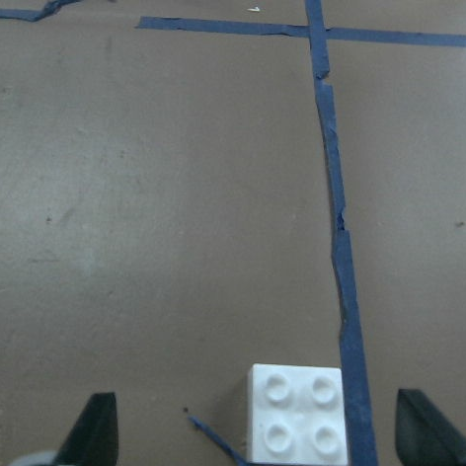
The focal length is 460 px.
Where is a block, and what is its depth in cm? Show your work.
Pixel: (295, 402)
Endpoints: (248, 414), (343, 416)
Size in the image = √((343 - 248)² + (416 - 414)²) = 95 px
Physical size ≈ 3.3 cm
Depth = focal length · physical size / size in the image = 460 · 3.3 / 95 = 16.0 cm
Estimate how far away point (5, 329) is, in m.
0.187
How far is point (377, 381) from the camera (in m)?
0.185
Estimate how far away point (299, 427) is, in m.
0.155
